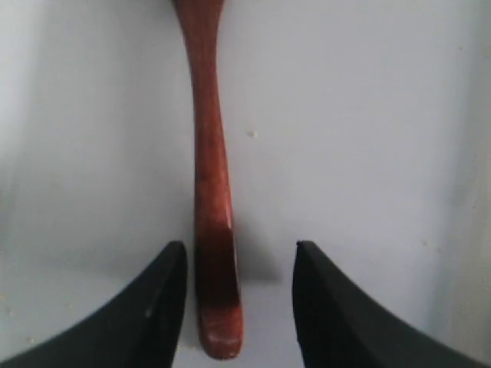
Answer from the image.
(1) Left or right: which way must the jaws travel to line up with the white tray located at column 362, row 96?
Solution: Right
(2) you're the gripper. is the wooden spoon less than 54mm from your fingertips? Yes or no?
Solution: Yes
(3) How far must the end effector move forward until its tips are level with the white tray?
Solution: 32mm
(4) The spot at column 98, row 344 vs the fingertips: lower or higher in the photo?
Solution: Lower
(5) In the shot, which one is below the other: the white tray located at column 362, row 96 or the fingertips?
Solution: The fingertips
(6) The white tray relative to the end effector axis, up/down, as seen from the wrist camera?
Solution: Up 49mm
